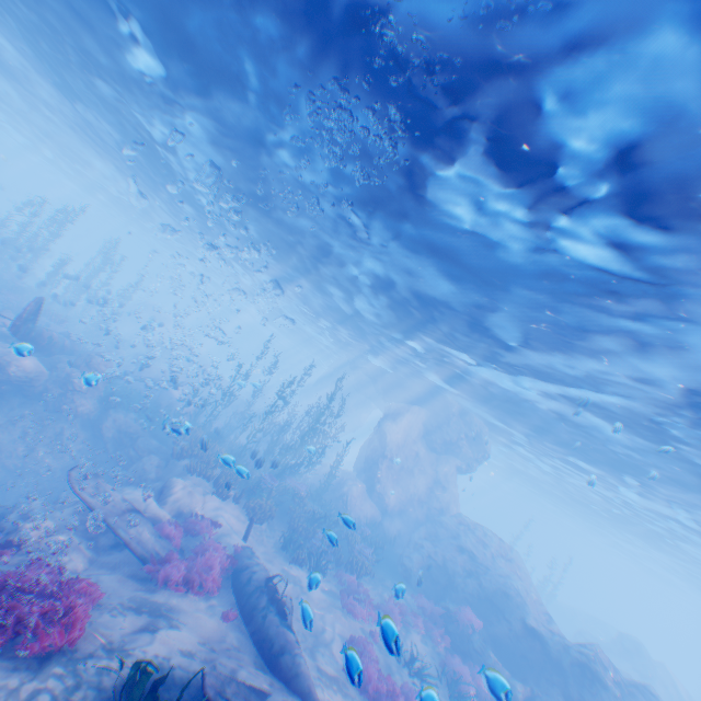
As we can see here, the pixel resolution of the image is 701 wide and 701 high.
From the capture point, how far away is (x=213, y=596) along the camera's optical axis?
391 inches

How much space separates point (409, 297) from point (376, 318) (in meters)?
5.86

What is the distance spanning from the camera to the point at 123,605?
7.47 metres

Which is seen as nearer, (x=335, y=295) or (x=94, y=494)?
(x=94, y=494)

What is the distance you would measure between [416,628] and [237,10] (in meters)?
22.4

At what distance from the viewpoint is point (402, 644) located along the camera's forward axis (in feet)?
44.0

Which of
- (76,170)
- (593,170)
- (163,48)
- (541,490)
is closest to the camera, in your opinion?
(593,170)

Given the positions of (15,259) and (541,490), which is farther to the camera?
(541,490)

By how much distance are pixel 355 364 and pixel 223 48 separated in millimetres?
29921

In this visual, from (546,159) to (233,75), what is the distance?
29.5 ft

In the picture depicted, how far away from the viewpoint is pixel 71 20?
12648 millimetres

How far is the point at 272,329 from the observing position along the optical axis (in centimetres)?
6381

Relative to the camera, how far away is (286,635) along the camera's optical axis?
28.0ft

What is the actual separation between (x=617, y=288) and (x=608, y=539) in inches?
2199

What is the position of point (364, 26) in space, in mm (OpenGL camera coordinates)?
(265, 6266, -6785)

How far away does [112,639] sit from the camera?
595 cm

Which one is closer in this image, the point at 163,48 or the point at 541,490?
the point at 163,48

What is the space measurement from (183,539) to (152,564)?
3213mm

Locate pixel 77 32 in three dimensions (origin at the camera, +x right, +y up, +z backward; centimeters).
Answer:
(-1026, 1194, -1316)

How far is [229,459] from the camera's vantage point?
1019 centimetres

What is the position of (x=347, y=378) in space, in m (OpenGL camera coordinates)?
(-0.32, -3.29, -41.34)

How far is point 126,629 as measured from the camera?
6426 mm

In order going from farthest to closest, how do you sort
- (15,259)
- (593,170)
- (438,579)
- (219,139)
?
(15,259)
(438,579)
(219,139)
(593,170)
